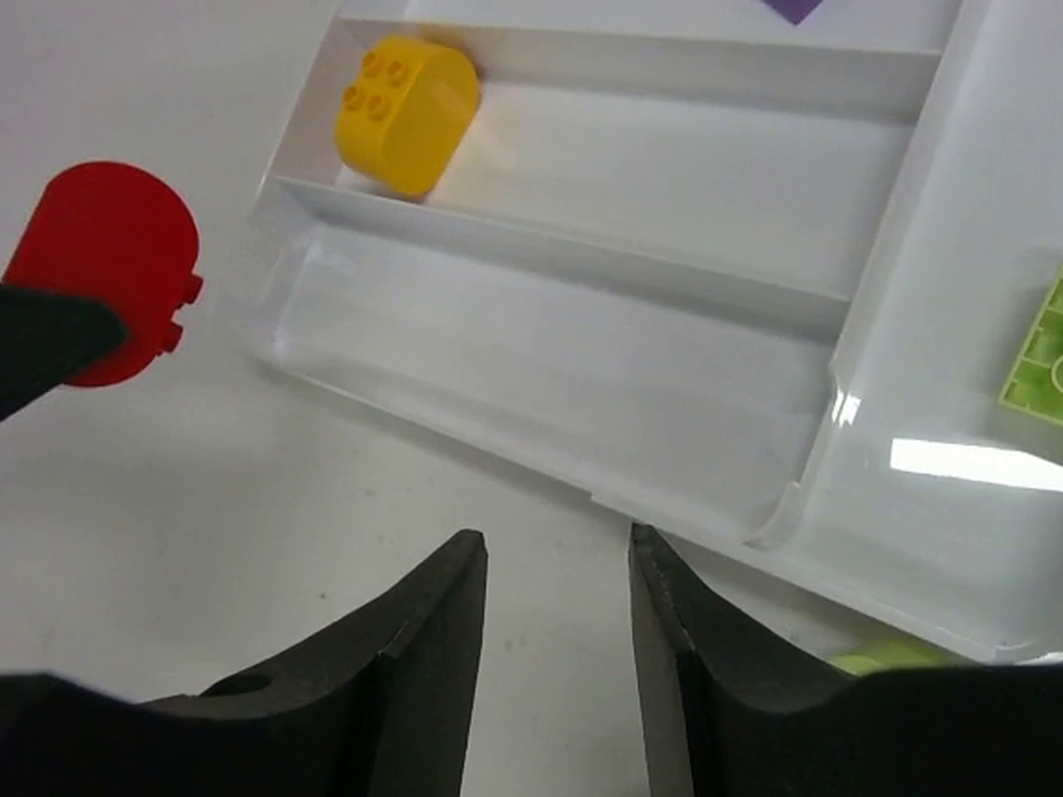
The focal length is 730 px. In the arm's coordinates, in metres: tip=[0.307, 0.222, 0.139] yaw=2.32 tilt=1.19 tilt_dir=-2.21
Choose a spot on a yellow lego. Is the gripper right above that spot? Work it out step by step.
Yellow lego: pixel (407, 110)
Where the gripper would land: (702, 586)
Gap right in the image ≈ -0.100 m
Gap up in the image ≈ 0.192 m
Image right, in the arm's axes = (cos(yaw), sin(yaw)) = (cos(2.32), sin(2.32)) = (-0.681, 0.732)
Image up, in the arm's axes = (-sin(yaw), cos(yaw)) = (-0.732, -0.681)
Move = gap right · image right + gap up · image up = -0.100 · (-0.681, 0.732) + 0.192 · (-0.732, -0.681) = (-0.072, -0.204) m
Goal = tip + move = (0.307, 0.222) + (-0.072, -0.204) = (0.235, 0.018) m
Length of the move = √((-0.072)² + (-0.204)²) = 0.216 m
Lined up (within 0.02 m)? 0.216 ≥ 0.02, so no
